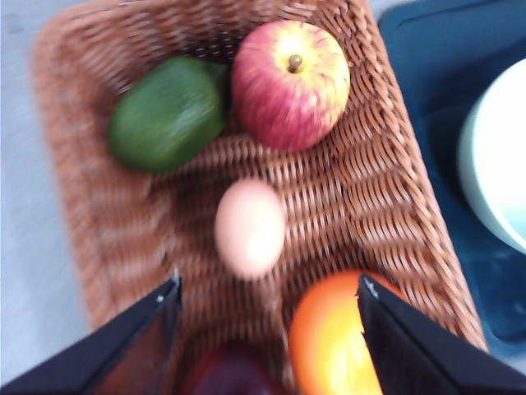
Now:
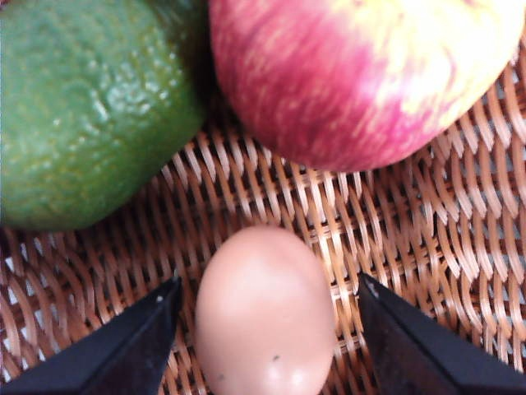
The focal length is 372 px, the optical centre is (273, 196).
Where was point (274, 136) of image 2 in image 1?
[256, 125]
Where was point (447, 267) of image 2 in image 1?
[352, 214]
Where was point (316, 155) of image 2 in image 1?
[273, 133]
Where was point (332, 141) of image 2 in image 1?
[278, 126]
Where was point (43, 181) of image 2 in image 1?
[159, 141]
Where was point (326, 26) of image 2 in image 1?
[274, 82]
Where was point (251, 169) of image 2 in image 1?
[245, 157]
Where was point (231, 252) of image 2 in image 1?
[233, 190]
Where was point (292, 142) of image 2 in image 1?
[263, 127]
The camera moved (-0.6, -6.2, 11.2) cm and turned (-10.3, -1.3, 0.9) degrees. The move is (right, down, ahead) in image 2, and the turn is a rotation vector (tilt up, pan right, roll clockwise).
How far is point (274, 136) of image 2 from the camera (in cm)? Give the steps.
Match in image 1: (256, 125)
Lens distortion: small
With the camera's turn undone = (256, 125) rotated by (10.3, 1.3, -0.9) degrees = (262, 53)
Parallax in y = 53 - 136 = -83 px
Pixels from centre = 53 - 196 = -143 px
Depth = (focal length × move down - pixels from centre × move ahead) / parallax = (372 × (-6.2) - (-143) × 11.2) / (-83) = (-2306.4 - (-1601.6)) / (-83) = -704.8 / (-83) = 8.5 cm
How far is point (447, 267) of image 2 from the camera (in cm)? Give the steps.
Match in image 1: (352, 214)
Lens distortion: small
With the camera's turn undone = (352, 214) rotated by (10.3, 1.3, -0.9) degrees = (361, 145)
Parallax in y = 145 - 267 = -122 px
Pixels from centre = 145 - 196 = -51 px
Depth = (focal length × move down - pixels from centre × move ahead) / parallax = (372 × (-6.2) - (-51) × 11.2) / (-122) = (-2306.4 - (-571.2)) / (-122) = -1735.2 / (-122) = 14.2 cm
